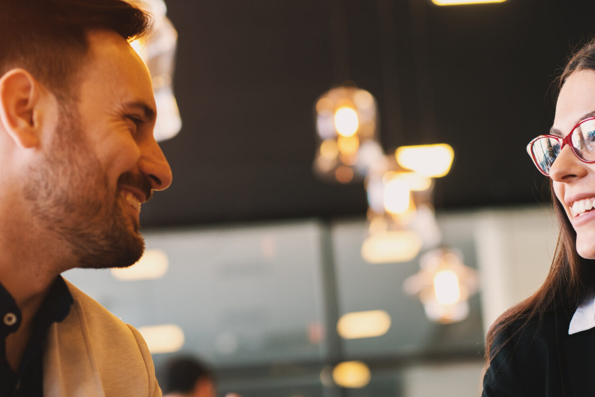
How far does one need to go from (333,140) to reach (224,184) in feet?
9.02

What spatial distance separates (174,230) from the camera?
7186 millimetres

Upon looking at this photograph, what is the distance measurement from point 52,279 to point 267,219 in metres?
5.81

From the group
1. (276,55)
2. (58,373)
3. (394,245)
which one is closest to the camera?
(58,373)

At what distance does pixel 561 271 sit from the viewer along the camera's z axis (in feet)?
5.93

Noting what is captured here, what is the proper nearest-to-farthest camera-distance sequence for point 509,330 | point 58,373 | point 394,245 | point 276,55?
point 58,373 → point 509,330 → point 276,55 → point 394,245

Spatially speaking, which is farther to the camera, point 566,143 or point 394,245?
point 394,245

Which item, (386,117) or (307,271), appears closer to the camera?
(386,117)

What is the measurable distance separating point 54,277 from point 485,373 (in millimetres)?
801

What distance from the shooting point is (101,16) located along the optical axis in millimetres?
1508

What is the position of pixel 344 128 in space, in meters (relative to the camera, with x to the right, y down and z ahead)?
(0.19, -0.28, 3.81)

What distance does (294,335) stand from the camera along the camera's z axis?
7300 millimetres

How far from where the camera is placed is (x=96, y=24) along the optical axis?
4.94 feet

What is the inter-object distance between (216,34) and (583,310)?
128 inches

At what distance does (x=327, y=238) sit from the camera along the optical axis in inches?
290

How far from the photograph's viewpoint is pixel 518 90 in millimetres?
5355

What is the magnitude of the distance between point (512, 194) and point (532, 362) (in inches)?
222

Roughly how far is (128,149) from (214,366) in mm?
5972

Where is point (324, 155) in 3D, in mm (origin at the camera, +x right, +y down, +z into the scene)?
(117, -181, 3953)

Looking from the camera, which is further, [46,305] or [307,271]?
[307,271]

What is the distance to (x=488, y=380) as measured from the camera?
65.4 inches

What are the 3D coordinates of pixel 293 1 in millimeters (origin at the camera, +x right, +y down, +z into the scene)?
(-14, -913, 4427)

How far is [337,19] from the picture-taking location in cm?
463
